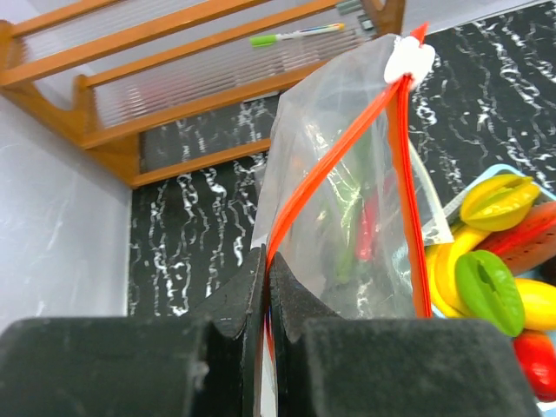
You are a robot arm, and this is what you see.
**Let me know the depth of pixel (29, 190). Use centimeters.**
46.0 cm

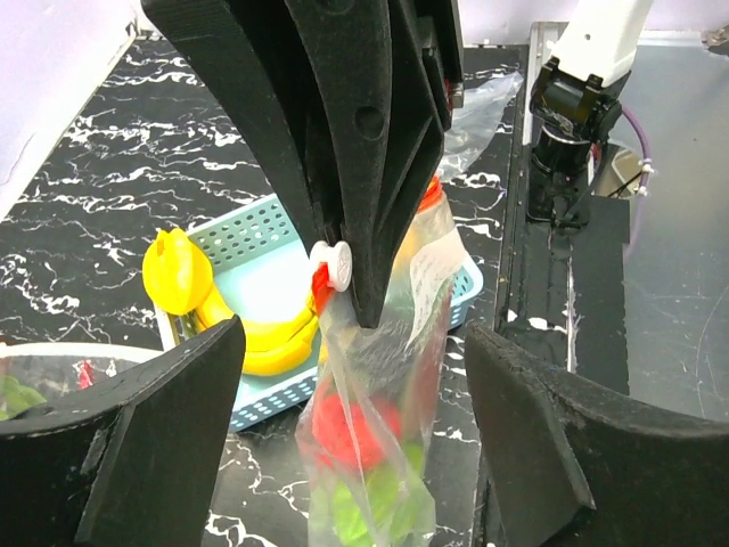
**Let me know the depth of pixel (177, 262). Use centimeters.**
42.7 cm

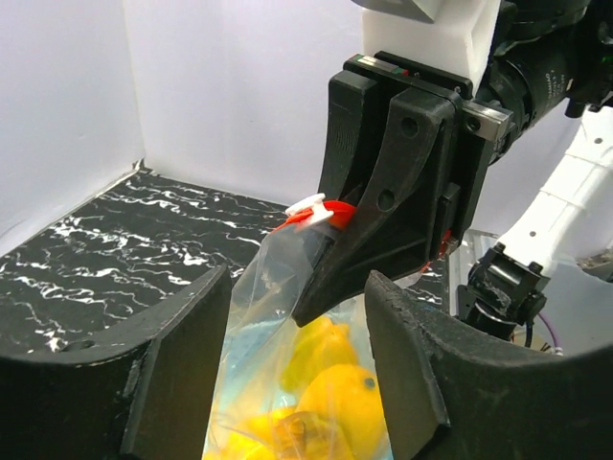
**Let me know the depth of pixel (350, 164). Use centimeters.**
17.7 cm

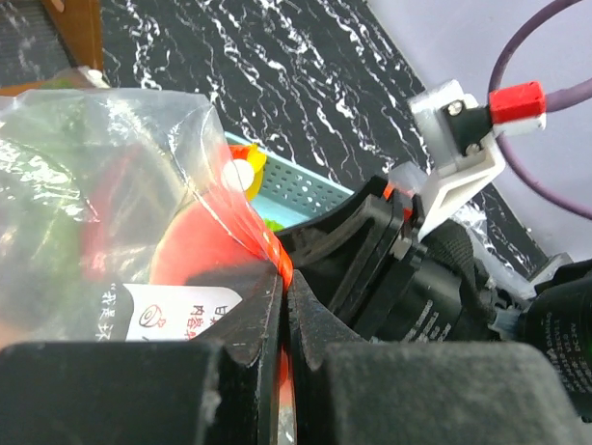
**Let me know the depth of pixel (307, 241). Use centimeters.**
23.7 cm

